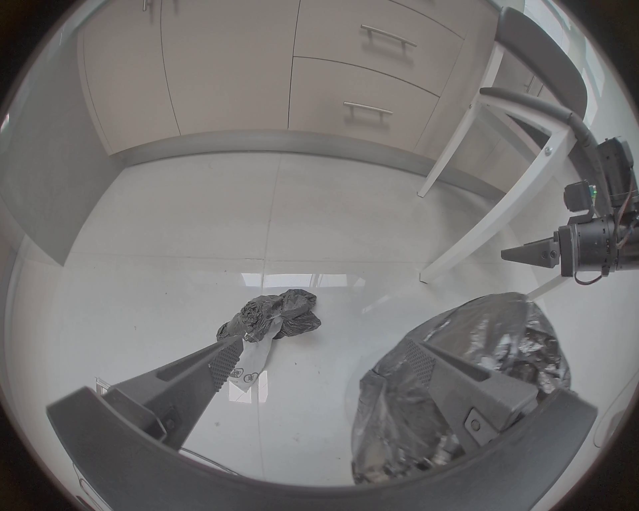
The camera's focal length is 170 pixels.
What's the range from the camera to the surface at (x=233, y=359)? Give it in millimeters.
about 82 millimeters
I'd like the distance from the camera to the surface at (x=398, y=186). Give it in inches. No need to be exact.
about 23 inches
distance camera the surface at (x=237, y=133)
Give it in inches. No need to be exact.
about 19 inches
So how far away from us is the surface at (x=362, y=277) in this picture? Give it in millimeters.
about 372 millimeters
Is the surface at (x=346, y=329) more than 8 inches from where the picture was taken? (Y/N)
Y
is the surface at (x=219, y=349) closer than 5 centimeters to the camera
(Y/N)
N
